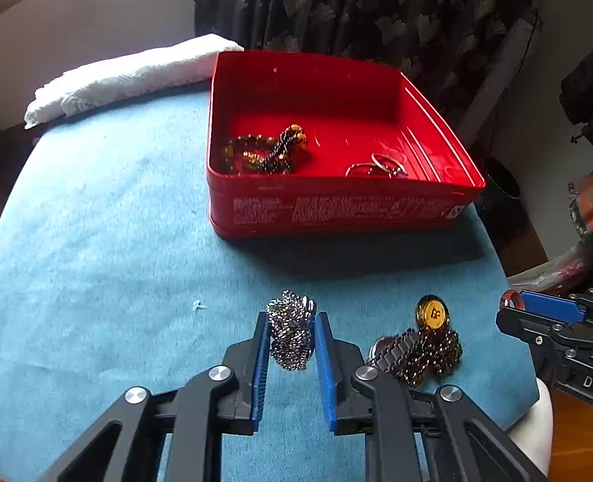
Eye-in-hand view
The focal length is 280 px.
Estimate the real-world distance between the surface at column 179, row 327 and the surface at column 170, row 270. ~4.5 centimetres
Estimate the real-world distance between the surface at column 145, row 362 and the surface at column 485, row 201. ~114.7 centimetres
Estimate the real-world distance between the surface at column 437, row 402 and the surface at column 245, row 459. ~13.7 centimetres
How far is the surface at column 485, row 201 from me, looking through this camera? ~89.9 centimetres
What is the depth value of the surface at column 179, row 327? ~17.3 centimetres
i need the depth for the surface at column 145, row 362 ~15.5 centimetres
